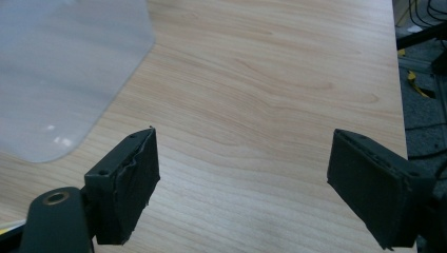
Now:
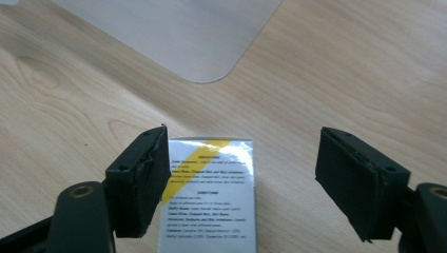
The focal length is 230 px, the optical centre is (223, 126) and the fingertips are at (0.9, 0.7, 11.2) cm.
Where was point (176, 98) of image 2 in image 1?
[17, 184]
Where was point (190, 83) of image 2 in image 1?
[36, 164]
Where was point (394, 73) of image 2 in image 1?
[246, 105]
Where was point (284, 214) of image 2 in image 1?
out of view
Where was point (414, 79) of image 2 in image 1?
[265, 107]
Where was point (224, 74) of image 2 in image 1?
[74, 146]
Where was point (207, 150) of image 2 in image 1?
out of view
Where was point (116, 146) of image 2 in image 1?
out of view
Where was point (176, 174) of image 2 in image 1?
out of view
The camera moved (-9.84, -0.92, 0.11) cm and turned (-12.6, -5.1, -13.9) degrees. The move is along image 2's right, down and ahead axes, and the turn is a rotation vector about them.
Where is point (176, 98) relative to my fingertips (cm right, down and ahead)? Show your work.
Same point in image 1: (17, 184)
Lens distortion: small
Without the rotation = (17, 184) rotated by (12.6, 5.1, 13.9) degrees = (51, 86)
Disparity in x = 51 − 176 = -125 px
Pixels from centre = 51 − 223 = -172 px
Depth = (focal length × move right − pixels from centre × move ahead) / disparity = (230 × (-9.84) − (-172) × 0.11) / (-125) = (-2263.2 − (-18.92)) / (-125) = -2244.28 / (-125) = 18.0 cm
Right of the camera = (x − centre x) × depth / focal length = (176 − 223) × 18.0 / 230 = -3.7 cm
Down from the camera = (y − centre y) × depth / focal length = (98 − 126) × 18.0 / 230 = -2.2 cm
From the fingertips = (right, down, depth) − fingertips = (-3.7, -2.2, 18.0) − (0.9, 0.7, 11.2) = (-4.6, -2.9, 6.8) cm
Between the fingers? no
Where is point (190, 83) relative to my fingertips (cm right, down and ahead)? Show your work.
Same point in image 1: (36, 164)
Lens distortion: small
Without the rotation = (36, 164) rotated by (12.6, 5.1, 13.9) degrees = (69, 72)
Disparity in x = 69 − 190 = -121 px
Pixels from centre = 69 − 223 = -154 px
Depth = (focal length × move right − pixels from centre × move ahead) / disparity = (230 × (-9.84) − (-154) × 0.11) / (-121) = (-2263.2 − (-16.94)) / (-121) = -2246.26 / (-121) = 18.6 cm
Right of the camera = (x − centre x) × depth / focal length = (190 − 223) × 18.6 / 230 = -2.7 cm
Down from the camera = (y − centre y) × depth / focal length = (83 − 126) × 18.6 / 230 = -3.5 cm
From the fingertips = (right, down, depth) − fingertips = (-2.7, -3.5, 18.6) − (0.9, 0.7, 11.2) = (-3.6, -4.2, 7.4) cm
Between the fingers? no
